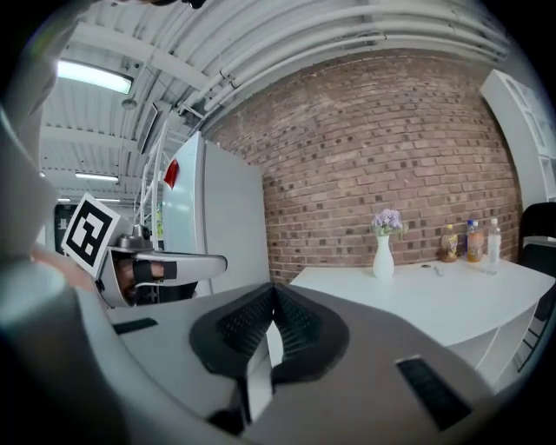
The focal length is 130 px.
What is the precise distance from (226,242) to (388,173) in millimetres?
1010

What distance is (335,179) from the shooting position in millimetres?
786

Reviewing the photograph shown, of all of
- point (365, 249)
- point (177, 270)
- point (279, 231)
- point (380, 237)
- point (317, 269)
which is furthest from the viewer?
point (279, 231)

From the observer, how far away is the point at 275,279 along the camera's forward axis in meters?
1.012

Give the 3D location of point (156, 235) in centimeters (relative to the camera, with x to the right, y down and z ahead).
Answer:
(-86.2, 11.8, 74.2)

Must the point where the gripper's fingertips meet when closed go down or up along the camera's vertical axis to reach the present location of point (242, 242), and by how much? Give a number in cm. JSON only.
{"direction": "down", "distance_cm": 7.9}

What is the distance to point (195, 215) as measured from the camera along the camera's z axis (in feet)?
1.651

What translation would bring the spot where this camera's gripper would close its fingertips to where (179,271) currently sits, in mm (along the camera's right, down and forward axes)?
(-90, -1, 1)

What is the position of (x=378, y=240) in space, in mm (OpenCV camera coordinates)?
(489, 100, 534)

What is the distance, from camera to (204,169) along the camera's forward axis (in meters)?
0.554

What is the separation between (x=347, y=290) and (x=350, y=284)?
0.204 feet

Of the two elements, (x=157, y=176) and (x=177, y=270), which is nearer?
(x=177, y=270)

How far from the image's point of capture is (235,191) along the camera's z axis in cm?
73.7

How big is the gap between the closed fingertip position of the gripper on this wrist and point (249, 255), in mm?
721

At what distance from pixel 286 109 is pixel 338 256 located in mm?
1283

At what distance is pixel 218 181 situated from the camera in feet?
2.060

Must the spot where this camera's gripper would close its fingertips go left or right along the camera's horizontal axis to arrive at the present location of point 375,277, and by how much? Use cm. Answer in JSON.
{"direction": "right", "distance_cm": 50.4}

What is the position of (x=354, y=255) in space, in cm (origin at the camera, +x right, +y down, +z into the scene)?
(48.0, 22.0, 72.8)

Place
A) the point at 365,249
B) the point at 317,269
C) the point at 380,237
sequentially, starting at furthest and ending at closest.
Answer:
the point at 317,269 > the point at 365,249 > the point at 380,237

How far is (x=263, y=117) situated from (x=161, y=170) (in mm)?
1062

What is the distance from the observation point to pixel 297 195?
3.025ft

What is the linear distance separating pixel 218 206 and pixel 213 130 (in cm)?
164.4

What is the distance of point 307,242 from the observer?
0.886m

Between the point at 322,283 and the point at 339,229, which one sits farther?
the point at 339,229

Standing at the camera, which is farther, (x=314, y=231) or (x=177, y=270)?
(x=314, y=231)

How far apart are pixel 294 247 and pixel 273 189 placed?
1.566 ft

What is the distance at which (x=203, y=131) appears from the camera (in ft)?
5.545
